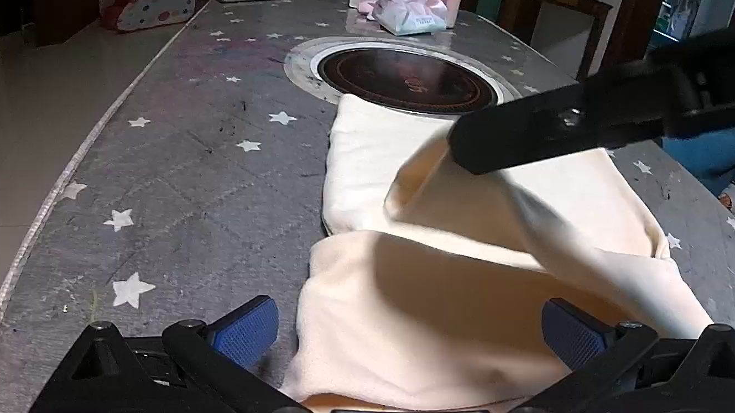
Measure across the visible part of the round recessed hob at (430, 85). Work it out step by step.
Actual size ≈ 24.0 cm
Edges: (320, 61), (497, 100)
Size in pixels = √((497 - 320)² + (100 - 61)²) = 181 px
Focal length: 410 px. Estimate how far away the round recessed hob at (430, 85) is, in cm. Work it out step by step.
Distance from the camera = focal length · actual size / size in pixels = 410 · 24.0 / 181 = 54.4 cm
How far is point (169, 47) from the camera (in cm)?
49.3
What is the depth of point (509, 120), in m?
0.098
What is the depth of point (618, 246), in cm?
29.2
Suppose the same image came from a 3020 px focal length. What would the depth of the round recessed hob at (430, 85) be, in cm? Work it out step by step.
Distance from the camera = focal length · actual size / size in pixels = 3020 · 24.0 / 181 = 400.4 cm
